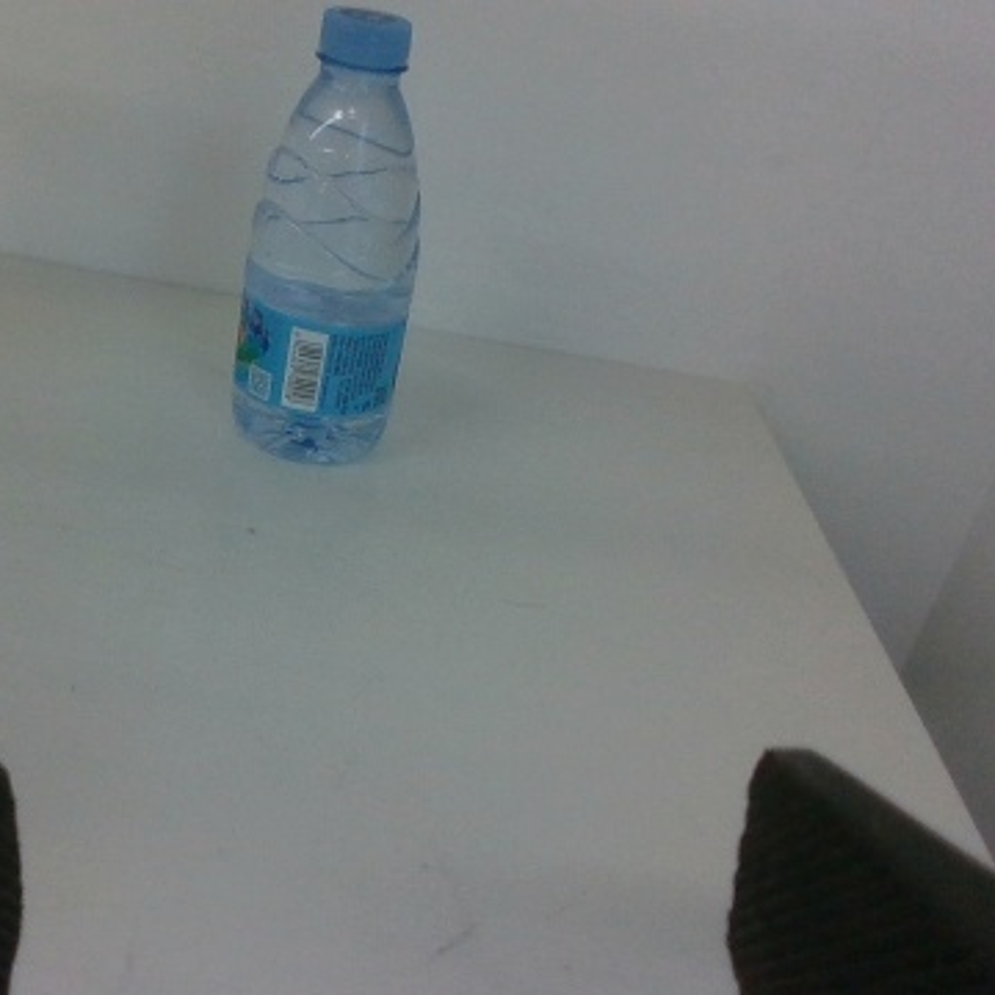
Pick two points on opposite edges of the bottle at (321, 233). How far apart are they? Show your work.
True size ≈ 6.1 cm
Edge pixels: (252, 223), (416, 248)
Size in pixels = √((416 - 252)² + (248 - 223)²) = 166 px
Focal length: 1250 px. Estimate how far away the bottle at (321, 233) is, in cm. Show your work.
Depth = focal length × true size / size in pixels = 1250 × 6.1 / 166 = 45.9 cm
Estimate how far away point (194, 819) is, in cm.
32.3
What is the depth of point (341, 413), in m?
0.484
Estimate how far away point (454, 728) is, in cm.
37.2
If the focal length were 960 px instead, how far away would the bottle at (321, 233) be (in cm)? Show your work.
Depth = focal length × true size / size in pixels = 960 × 6.1 / 166 = 35.3 cm
